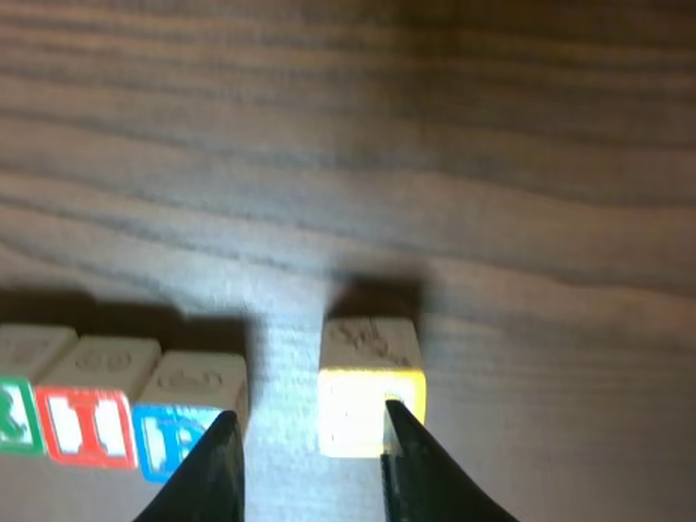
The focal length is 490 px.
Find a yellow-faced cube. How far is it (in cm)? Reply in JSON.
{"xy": [372, 373], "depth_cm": 13.5}
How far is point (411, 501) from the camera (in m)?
0.07
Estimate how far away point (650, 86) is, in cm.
12.8
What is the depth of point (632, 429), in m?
0.17
